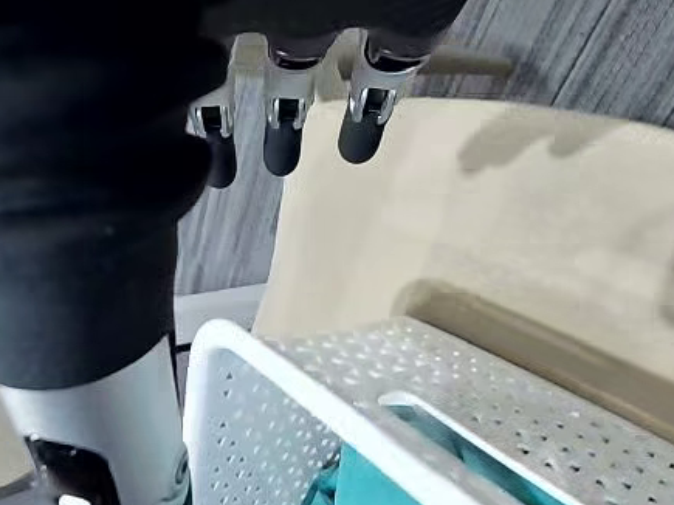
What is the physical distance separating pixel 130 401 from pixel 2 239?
32mm

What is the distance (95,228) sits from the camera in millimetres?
51

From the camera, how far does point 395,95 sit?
6.36 inches

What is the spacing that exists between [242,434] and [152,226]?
0.274 m

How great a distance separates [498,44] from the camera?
69.5cm

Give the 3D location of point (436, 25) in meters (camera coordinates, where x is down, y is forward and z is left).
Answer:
(-0.042, 0.088, -0.018)

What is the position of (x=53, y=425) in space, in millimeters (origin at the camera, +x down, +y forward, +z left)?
(25, 62, 40)

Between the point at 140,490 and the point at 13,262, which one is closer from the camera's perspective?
the point at 13,262

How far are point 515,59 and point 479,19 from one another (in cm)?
8.5

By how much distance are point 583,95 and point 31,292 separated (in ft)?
2.300

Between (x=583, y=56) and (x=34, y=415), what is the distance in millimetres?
713

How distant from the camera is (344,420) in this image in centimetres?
19.4

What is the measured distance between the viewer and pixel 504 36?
68.6cm

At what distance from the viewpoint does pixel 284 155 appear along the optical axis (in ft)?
0.618

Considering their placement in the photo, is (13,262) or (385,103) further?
(385,103)

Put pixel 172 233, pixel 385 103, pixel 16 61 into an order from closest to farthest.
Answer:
pixel 16 61, pixel 172 233, pixel 385 103

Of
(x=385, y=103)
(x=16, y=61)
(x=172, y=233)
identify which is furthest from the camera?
(x=385, y=103)

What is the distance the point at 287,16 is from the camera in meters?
0.072

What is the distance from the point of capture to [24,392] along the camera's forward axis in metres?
0.059

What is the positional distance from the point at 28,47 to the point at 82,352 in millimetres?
38

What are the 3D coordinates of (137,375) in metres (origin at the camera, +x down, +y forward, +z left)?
(0.018, 0.067, 0.030)

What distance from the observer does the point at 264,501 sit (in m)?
0.338
